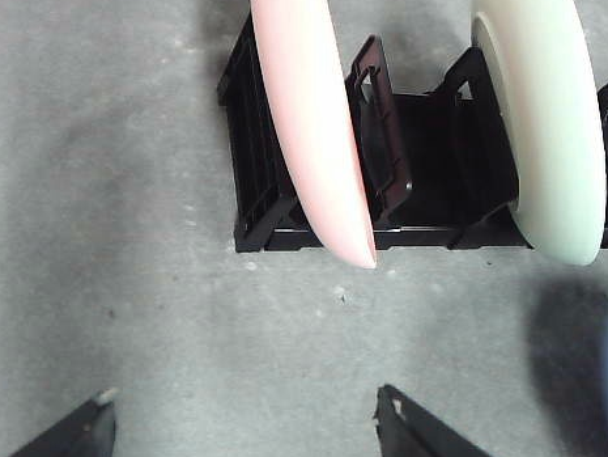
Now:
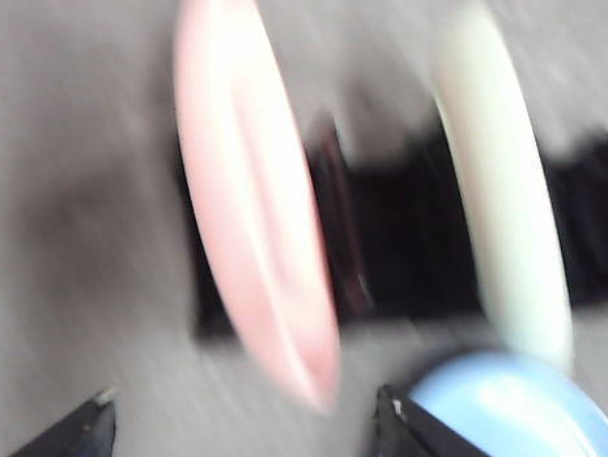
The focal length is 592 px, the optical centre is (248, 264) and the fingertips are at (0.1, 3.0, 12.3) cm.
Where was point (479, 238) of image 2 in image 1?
[523, 155]
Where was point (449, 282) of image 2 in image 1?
[487, 207]
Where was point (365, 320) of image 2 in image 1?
[404, 244]
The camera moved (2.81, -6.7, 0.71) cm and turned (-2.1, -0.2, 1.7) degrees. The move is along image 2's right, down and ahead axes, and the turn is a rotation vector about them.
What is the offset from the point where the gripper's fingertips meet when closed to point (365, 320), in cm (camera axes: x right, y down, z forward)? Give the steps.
Match in image 1: (404, 244)
Lens distortion: small
With the camera's turn undone = (404, 244) rotated by (2.1, 0.2, -1.7) degrees = (406, 218)
Shift in y = 218 - 320 = -102 px
Pixels from centre = 218 - 264 = -46 px
Depth = (focal length * move down - pixels from centre * move ahead) / shift = (592 * (-6.7) - (-46) * 0.71) / (-102) = (-3966.4 - (-32.66)) / (-102) = -3933.74 / (-102) = 38.6 cm
Right of the camera = (x - centre x) * depth / focal length = (365 - 248) * 38.6 / 592 = 7.6 cm
Down from the camera = (y - centre y) * depth / focal length = (320 - 264) * 38.6 / 592 = 3.7 cm
Offset = (right, down, depth) - fingertips = (7.6, 3.7, 38.6) - (0.1, 3.0, 12.3) = (7.5, 0.7, 26.3) cm
Would the fingertips close on that exact spot? no
